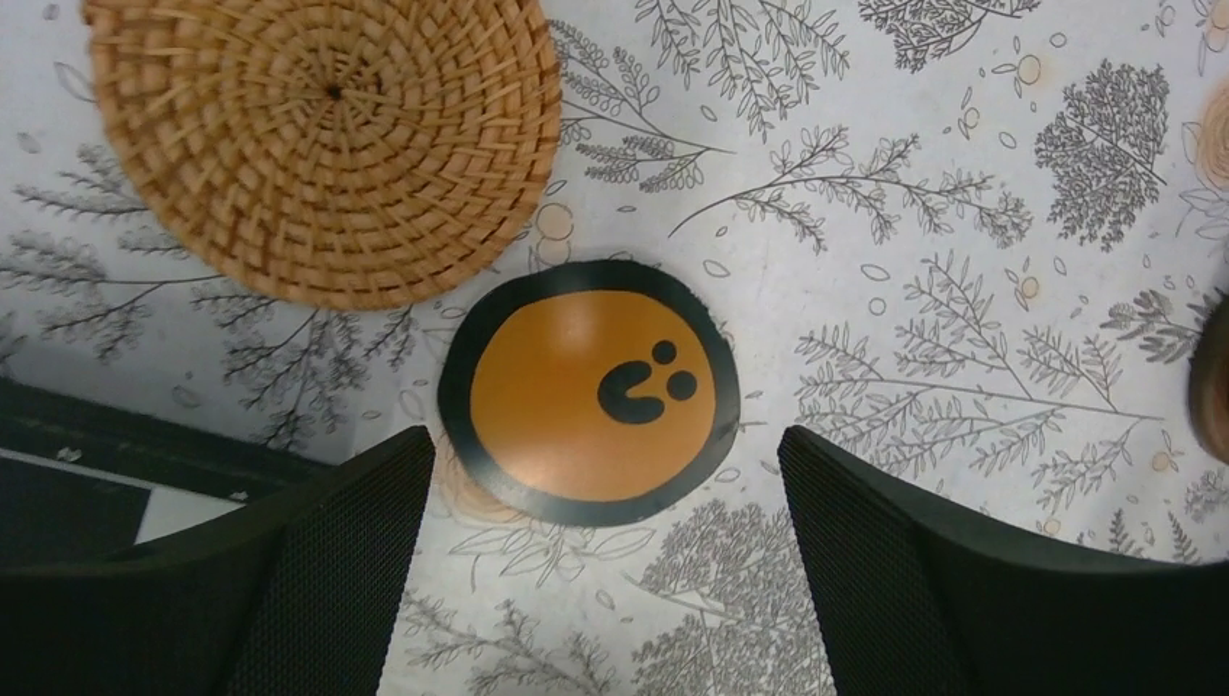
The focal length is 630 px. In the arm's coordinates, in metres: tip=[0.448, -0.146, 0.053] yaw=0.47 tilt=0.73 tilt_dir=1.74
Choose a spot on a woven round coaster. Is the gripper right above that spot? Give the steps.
Woven round coaster: at (335, 129)
Spot straight below the gripper: (576, 395)
Gap right in the image ≈ -0.061 m
Gap up in the image ≈ 0.071 m
Image right, in the arm's axes = (cos(yaw), sin(yaw)) = (cos(0.47), sin(0.47)) = (0.892, 0.453)
Image up, in the arm's axes = (-sin(yaw), cos(yaw)) = (-0.453, 0.892)
Move = gap right * image right + gap up * image up = -0.061 * (0.892, 0.453) + 0.071 * (-0.453, 0.892) = (-0.087, 0.036) m
Goal = tip + move = (0.448, -0.146) + (-0.087, 0.036) = (0.361, -0.110) m
Length of the move = sqrt((-0.087)^2 + 0.036^2) = 0.094 m
Lined up (within 0.02 m)? 0.094 >= 0.02, so no
